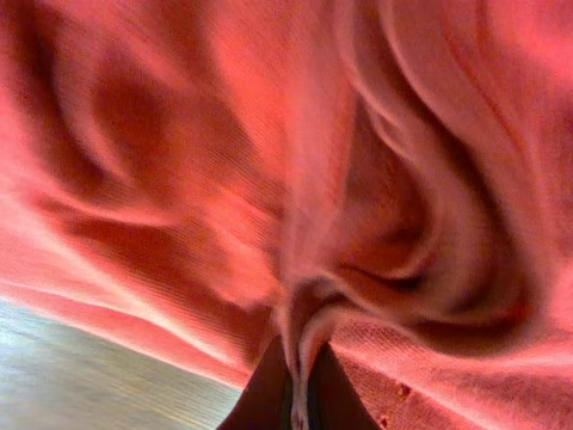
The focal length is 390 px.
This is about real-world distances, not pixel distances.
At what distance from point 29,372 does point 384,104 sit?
170mm

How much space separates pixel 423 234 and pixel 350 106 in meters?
0.034

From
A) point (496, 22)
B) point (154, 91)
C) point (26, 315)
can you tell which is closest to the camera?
point (496, 22)

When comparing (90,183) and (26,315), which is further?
(26,315)

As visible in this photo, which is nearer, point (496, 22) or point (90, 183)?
point (496, 22)

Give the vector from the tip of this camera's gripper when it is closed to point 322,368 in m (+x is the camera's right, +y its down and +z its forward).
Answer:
(0.004, -0.005, -0.021)

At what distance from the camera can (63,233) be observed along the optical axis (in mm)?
105

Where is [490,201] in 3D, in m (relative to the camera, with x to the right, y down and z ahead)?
(0.044, -0.003, 0.083)

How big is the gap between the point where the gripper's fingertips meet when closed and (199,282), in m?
0.034

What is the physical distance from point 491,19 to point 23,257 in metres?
0.133

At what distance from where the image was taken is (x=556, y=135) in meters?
0.075

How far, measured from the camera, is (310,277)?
99 millimetres

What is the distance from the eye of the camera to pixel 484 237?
86mm

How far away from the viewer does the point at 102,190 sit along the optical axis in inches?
3.88

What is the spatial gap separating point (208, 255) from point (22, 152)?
52 millimetres

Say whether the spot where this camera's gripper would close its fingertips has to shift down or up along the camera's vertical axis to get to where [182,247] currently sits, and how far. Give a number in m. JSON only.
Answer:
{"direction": "up", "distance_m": 0.026}

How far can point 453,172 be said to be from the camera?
0.082 metres

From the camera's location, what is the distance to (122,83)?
89 millimetres

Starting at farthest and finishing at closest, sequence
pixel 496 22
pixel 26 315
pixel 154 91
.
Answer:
pixel 26 315 > pixel 154 91 > pixel 496 22

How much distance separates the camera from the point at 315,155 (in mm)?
87

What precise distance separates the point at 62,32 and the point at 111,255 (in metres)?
0.055

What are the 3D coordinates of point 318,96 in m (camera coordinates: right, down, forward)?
(0.007, -0.025, 0.081)

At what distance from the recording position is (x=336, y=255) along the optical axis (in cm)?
9.5

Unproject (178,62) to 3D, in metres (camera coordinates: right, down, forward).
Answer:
(-0.023, -0.033, 0.085)

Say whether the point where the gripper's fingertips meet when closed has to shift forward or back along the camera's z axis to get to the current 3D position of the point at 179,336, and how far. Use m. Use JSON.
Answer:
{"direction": "forward", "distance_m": 0.025}

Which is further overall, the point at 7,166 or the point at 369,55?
the point at 7,166
